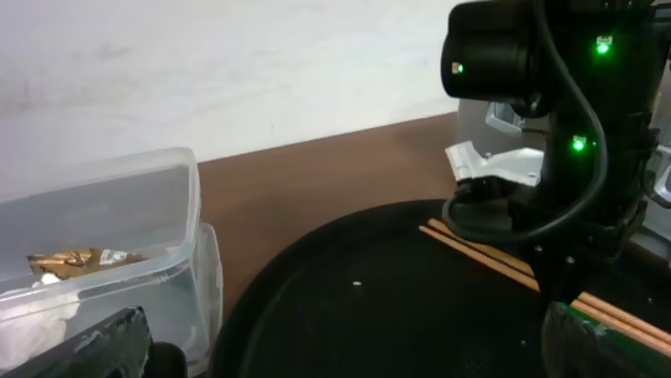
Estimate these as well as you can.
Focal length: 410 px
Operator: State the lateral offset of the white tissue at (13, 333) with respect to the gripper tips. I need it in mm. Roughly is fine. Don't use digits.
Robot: Two hundred forty-five millimetres left.
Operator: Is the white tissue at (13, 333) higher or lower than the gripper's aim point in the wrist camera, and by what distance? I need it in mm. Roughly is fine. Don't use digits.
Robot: One hundred fifty-four millimetres down.
